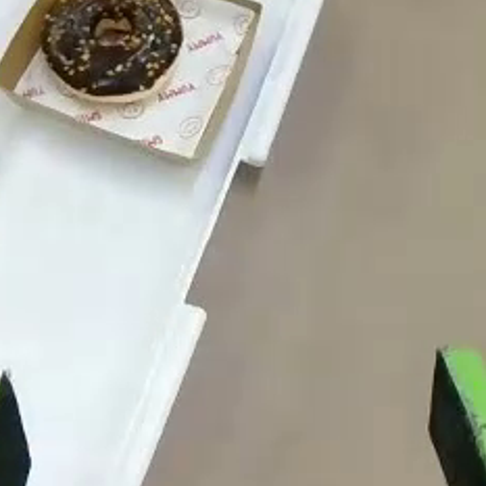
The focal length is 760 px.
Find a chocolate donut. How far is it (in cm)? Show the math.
Location: (111, 40)
Endpoints: (42, 38), (182, 38)
Size in the image = 182 - 42 = 140 px
Actual size ≈ 9.2 cm
Distance = focal length · actual size / size in the image = 760 · 9.2 / 140 = 49.9 cm
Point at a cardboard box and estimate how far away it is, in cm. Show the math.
Location: (176, 124)
Endpoints: (27, 13), (237, 88)
Size in the image = √((237 - 27)² + (88 - 13)²) = 223 px
Actual size ≈ 15.0 cm
Distance = focal length · actual size / size in the image = 760 · 15.0 / 223 = 51.1 cm
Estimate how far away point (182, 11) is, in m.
0.520
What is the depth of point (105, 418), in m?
0.406
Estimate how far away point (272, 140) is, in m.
0.471
